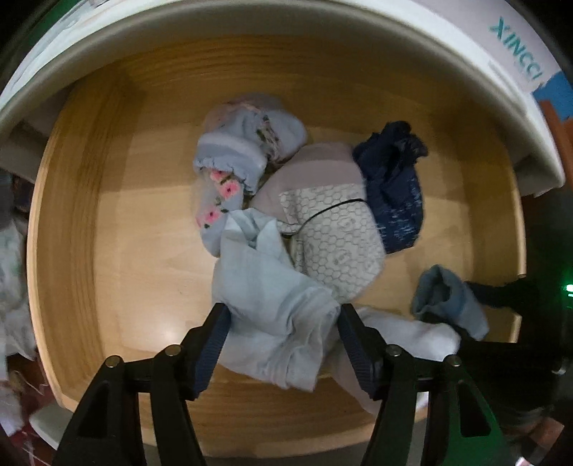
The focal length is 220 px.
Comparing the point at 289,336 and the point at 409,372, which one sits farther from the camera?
the point at 289,336

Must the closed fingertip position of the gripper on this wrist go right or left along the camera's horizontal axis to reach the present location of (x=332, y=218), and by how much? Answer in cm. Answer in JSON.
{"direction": "right", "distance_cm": 2.8}

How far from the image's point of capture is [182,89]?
157 millimetres

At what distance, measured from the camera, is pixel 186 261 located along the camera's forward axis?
0.497ft

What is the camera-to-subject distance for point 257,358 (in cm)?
10.8

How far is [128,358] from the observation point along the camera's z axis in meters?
0.14

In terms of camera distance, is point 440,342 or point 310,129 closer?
point 440,342

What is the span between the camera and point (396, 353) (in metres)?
0.07

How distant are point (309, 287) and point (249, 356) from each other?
51mm

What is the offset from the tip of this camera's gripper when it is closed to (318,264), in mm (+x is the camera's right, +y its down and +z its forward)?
(20, -25, -6)

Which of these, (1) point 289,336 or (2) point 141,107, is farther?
(2) point 141,107

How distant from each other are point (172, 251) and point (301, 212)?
3.91 inches

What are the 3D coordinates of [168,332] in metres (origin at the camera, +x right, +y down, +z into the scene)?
(-0.091, 0.067, 0.147)

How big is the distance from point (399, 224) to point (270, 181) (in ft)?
0.32

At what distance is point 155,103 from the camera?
153mm

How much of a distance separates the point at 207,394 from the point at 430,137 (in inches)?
13.70

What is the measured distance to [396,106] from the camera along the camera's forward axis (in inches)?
7.31

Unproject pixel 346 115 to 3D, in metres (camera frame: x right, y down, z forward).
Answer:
(0.060, -0.125, 0.176)

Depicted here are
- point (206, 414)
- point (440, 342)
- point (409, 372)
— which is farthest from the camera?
point (206, 414)

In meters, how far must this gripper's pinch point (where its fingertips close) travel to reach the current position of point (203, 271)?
0.07

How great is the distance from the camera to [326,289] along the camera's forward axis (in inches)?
4.41

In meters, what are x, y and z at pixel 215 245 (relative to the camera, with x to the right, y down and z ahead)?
(-0.044, -0.001, 0.136)

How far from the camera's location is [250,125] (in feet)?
0.41

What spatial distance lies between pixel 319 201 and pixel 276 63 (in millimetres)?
156

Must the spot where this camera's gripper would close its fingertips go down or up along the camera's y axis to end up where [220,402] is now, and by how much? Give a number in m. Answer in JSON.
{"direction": "down", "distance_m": 0.098}

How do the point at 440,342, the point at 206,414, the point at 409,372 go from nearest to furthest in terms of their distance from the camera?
the point at 409,372, the point at 440,342, the point at 206,414

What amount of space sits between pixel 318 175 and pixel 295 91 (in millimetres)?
113
